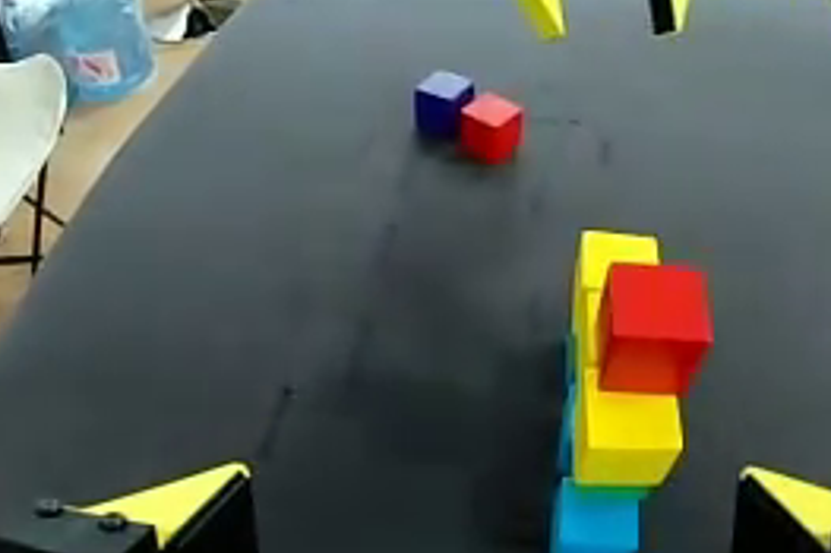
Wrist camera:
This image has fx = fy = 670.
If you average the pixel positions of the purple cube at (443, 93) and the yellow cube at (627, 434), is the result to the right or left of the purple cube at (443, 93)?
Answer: Right.
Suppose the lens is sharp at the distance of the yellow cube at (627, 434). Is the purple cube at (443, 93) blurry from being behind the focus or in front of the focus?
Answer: Behind the focus.
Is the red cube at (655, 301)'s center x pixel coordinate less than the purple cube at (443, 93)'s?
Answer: No.
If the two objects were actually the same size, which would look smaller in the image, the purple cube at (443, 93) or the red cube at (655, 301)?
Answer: The purple cube.
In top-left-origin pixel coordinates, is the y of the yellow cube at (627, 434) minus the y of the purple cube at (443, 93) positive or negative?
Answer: Positive.
